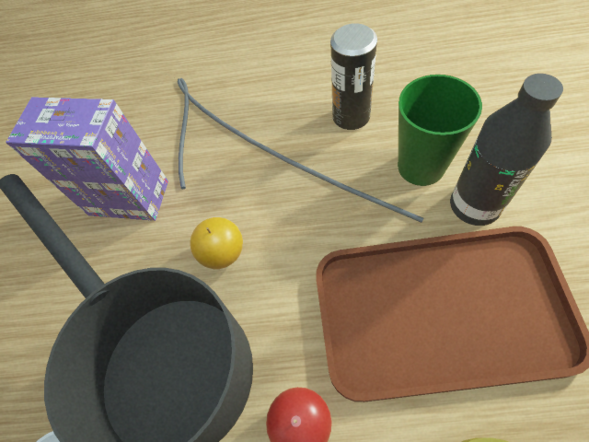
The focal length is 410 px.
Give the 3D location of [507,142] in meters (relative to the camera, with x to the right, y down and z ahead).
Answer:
(0.191, -0.071, 0.366)

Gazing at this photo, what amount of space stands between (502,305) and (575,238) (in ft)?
0.405

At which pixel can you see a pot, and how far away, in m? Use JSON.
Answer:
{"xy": [138, 350], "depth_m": 0.452}

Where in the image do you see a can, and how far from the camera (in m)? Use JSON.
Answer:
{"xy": [352, 75], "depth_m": 0.480}

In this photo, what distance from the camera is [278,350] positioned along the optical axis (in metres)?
0.441

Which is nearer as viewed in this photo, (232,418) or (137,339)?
(232,418)

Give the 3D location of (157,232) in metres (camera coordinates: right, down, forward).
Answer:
(-0.176, 0.015, 0.525)

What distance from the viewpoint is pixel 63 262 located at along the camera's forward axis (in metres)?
0.401

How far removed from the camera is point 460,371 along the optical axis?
0.410m

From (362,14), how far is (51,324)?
648 mm

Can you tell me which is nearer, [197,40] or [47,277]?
[47,277]

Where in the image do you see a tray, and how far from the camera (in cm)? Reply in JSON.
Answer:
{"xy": [448, 315], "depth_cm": 43.7}

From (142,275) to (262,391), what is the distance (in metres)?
0.171

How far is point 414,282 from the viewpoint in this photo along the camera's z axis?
1.502 feet

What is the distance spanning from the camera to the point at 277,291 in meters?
0.472

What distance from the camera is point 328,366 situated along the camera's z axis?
412mm

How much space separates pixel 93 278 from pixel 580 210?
0.544 metres

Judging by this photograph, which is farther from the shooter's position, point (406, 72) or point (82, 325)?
point (406, 72)

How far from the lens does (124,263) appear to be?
0.509m

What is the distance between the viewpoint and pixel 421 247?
1.547 feet
